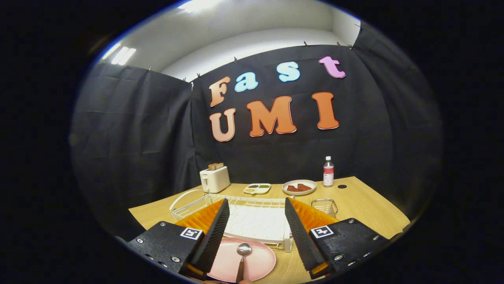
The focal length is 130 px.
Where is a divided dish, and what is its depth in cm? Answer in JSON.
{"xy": [257, 188], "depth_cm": 73.5}
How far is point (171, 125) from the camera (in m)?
1.048
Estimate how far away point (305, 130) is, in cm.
85.2
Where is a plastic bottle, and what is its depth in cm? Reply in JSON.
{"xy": [328, 171], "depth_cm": 60.3}
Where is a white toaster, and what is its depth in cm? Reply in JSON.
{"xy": [214, 178], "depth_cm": 71.3}
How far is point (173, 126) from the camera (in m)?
1.060
